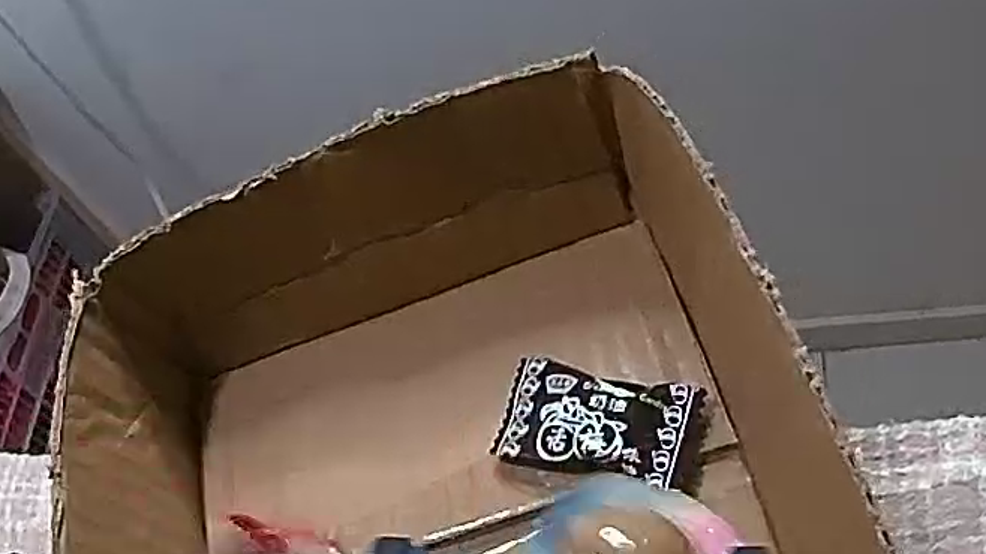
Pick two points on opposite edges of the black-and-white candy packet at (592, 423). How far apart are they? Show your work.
Actual size ≈ 5.2 cm
Endpoints: (506, 408), (702, 444)
Size in the image = √((702 − 506)² + (444 − 408)²) = 199 px
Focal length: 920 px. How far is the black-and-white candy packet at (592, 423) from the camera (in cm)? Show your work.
Distance from the camera = focal length × actual size ÷ size in the image = 920 × 5.2 ÷ 199 = 24.0 cm
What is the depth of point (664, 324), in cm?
25.2
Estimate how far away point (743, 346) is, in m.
0.207
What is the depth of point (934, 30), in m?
0.596
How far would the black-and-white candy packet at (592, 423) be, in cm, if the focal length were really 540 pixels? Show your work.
Distance from the camera = focal length × actual size ÷ size in the image = 540 × 5.2 ÷ 199 = 14.1 cm
